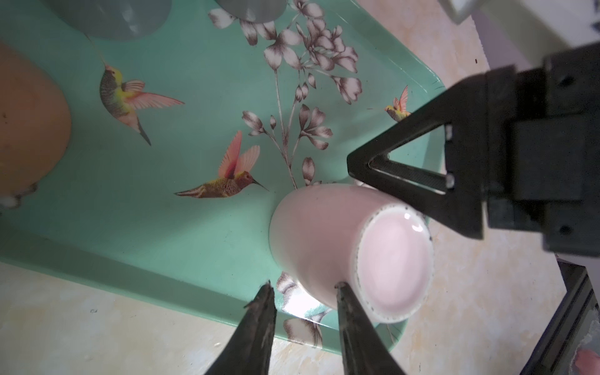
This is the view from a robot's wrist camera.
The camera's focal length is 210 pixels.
(1) Closer to the jaws, the pink mug or is it the tray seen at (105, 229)?
(1) the tray
(2) the pink mug
Solution: (2)
